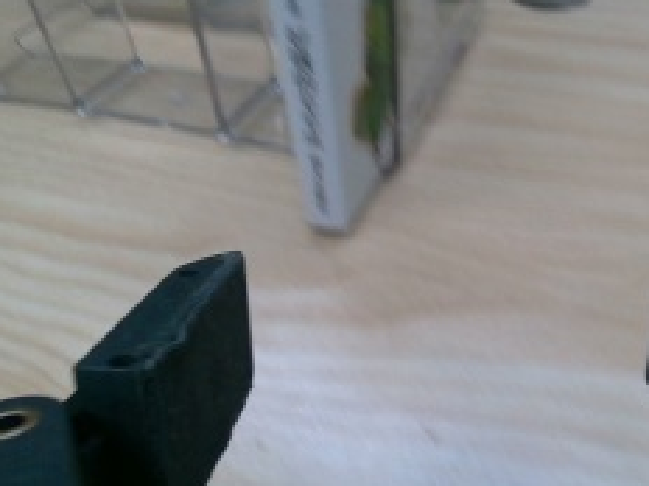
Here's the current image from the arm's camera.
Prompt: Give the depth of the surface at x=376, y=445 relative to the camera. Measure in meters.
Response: Roughly 0.162 meters.

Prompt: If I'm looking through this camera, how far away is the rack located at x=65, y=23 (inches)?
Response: Roughly 11.3 inches.

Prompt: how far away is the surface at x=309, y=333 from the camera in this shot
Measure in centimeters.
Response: Roughly 19.4 centimeters.

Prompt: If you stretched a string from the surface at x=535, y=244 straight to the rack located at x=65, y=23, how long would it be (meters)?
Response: Roughly 0.224 meters.

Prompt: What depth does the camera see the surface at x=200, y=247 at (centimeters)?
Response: Roughly 23.1 centimeters.

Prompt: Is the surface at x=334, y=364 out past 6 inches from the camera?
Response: Yes.

